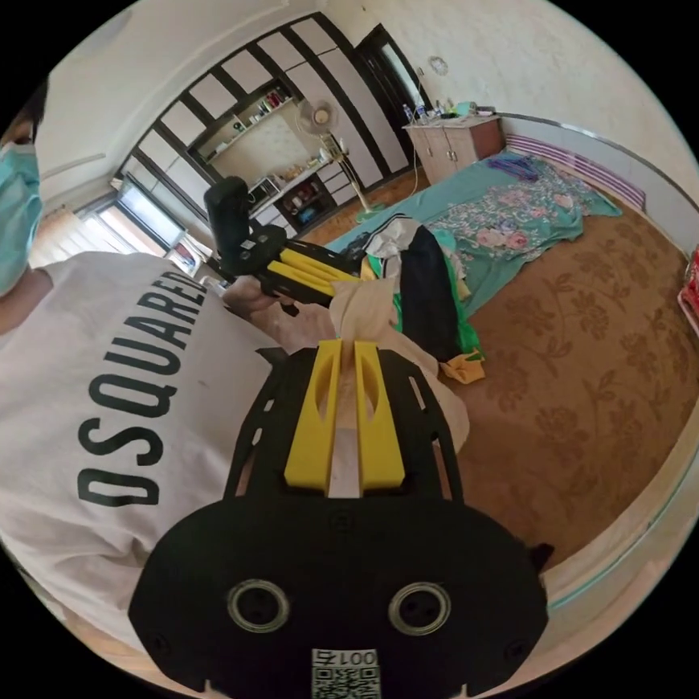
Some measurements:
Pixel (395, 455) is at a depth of 6.7 cm.
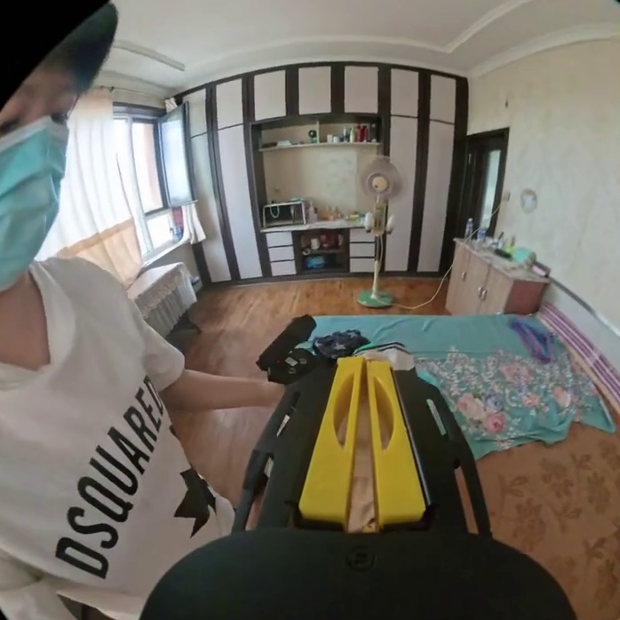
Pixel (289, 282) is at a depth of 443.1 cm.
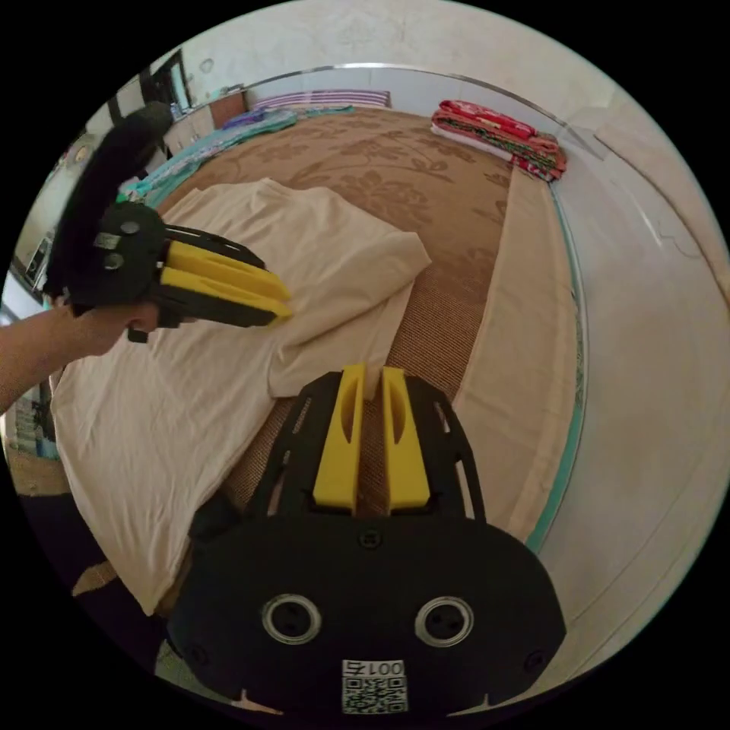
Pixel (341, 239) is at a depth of 27.5 cm.
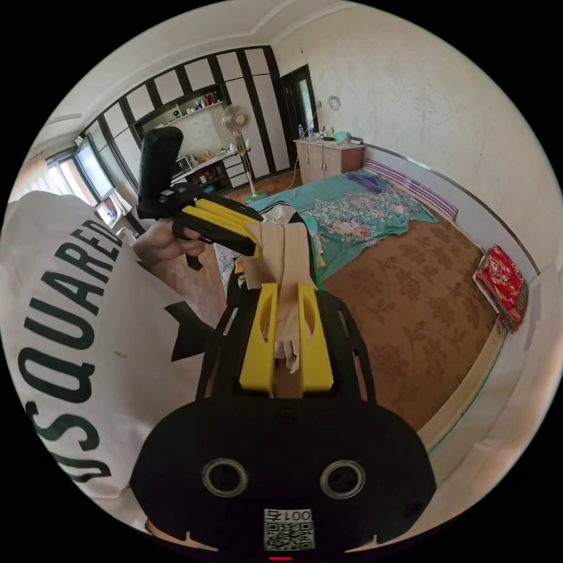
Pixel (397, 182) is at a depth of 151.5 cm.
